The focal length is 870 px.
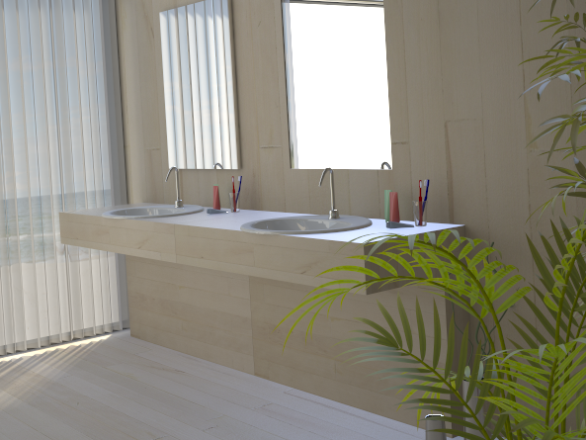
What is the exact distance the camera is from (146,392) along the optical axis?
160 inches

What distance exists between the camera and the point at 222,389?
406 centimetres

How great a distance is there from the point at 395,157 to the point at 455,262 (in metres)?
1.92

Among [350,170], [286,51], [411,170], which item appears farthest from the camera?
[286,51]

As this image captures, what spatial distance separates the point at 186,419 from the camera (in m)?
3.67

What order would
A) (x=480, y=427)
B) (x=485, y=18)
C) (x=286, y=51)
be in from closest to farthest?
(x=480, y=427) → (x=485, y=18) → (x=286, y=51)

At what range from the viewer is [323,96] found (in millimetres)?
3844

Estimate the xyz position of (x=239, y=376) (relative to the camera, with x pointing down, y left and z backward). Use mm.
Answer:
(744, 257, -4252)

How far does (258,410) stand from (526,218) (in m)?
1.40

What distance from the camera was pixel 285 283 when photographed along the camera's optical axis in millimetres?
3984

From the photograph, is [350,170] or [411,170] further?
[350,170]

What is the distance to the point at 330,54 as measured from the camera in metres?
3.78

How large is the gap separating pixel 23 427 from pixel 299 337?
4.03 feet

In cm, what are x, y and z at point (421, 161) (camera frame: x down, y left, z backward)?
(-23, -50, -345)

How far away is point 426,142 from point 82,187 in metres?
2.34

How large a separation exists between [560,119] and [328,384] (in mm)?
2028

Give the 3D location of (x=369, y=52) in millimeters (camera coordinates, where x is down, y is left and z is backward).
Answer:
(-693, -316, -3598)

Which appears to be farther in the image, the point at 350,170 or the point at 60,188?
the point at 60,188

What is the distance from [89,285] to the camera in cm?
505

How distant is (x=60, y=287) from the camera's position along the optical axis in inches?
196

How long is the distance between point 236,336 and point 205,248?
0.75 meters

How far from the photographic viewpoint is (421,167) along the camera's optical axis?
11.3ft
